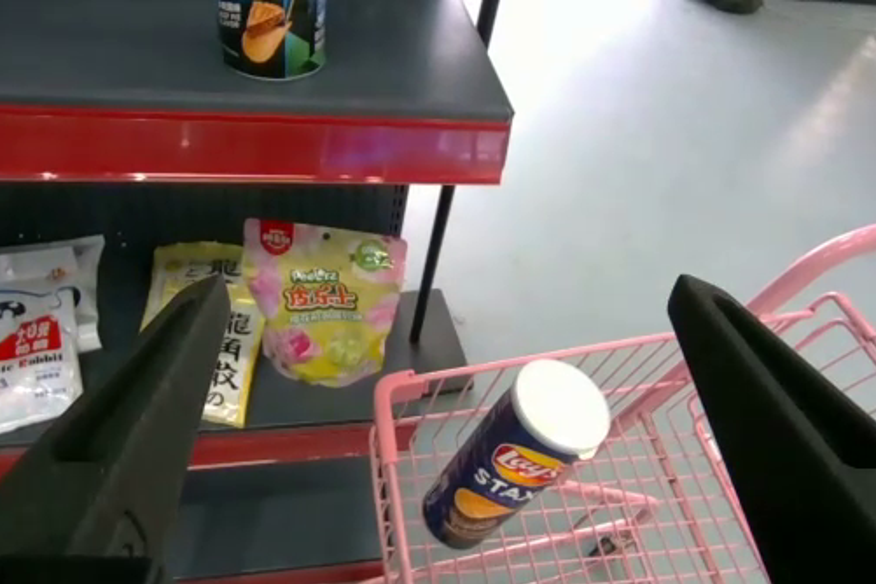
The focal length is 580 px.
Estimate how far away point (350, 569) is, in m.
0.955
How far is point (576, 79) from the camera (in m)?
2.344
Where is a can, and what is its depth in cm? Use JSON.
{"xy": [541, 429], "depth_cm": 36.0}
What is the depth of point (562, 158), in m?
2.029
